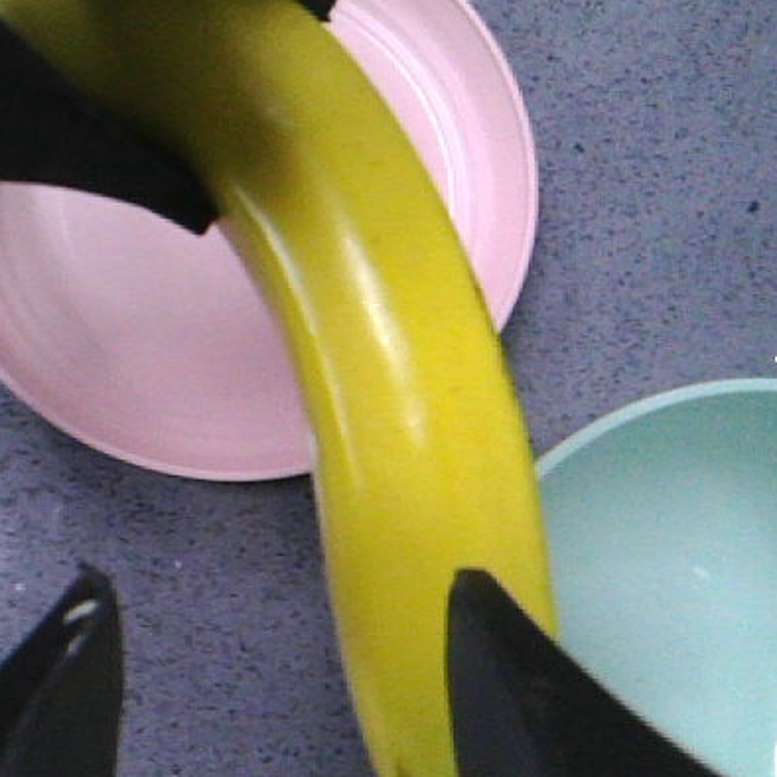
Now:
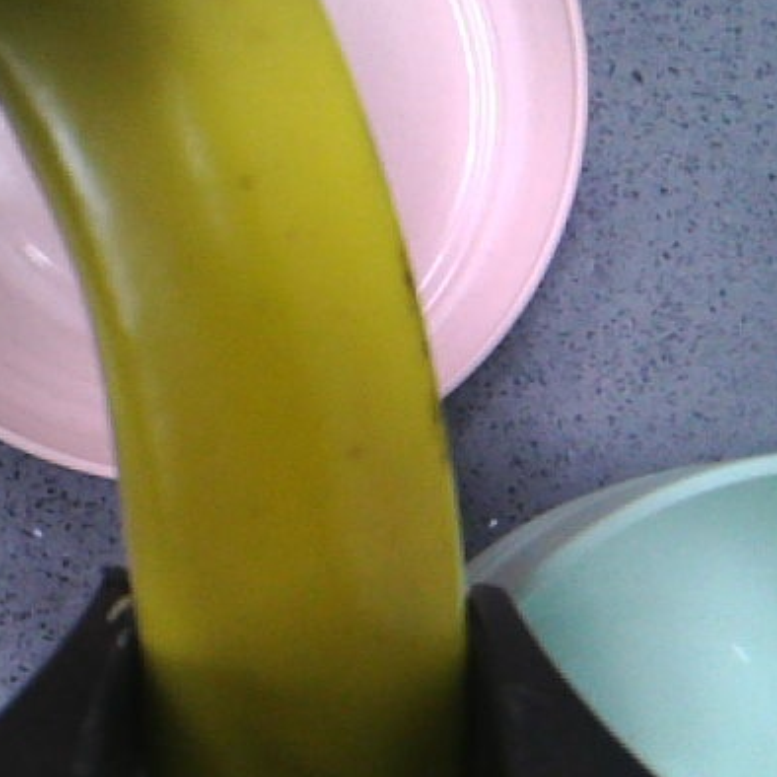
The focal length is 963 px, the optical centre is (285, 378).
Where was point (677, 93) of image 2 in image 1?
[612, 158]
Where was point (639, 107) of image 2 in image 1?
[584, 171]
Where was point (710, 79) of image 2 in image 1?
[638, 145]
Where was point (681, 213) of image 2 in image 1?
[629, 249]
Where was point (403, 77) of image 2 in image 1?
hidden
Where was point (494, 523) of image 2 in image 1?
hidden
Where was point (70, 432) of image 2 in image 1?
[157, 449]
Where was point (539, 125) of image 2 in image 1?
[500, 186]
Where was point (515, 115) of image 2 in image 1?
[481, 181]
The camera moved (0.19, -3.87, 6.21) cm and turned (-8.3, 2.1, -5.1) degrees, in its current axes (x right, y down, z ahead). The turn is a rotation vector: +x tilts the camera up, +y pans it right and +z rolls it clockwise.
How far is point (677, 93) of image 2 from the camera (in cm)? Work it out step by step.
Same point in image 1: (612, 158)
Lens distortion: small
With the camera's turn undone = (612, 158) rotated by (8.3, -2.1, 5.1) degrees = (611, 39)
Shift in x = 611 - 677 = -66 px
Pixels from centre = 611 - 285 = 326 px
Depth = (focal length * move right - pixels from centre * move ahead) / shift = (963 * 0.19 - 326 * 6.21) / (-66) = (182.97 - 2024.46) / (-66) = -1841.49 / (-66) = 27.9 cm
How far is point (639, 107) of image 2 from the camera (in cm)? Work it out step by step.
Same point in image 1: (584, 171)
Lens distortion: small
With the camera's turn undone = (584, 171) rotated by (8.3, -2.1, 5.1) degrees = (581, 50)
Shift in x = 581 - 639 = -58 px
Pixels from centre = 581 - 285 = 296 px
Depth = (focal length * move right - pixels from centre * move ahead) / shift = (963 * 0.19 - 296 * 6.21) / (-58) = (182.97 - 1838.16) / (-58) = -1655.19 / (-58) = 28.5 cm
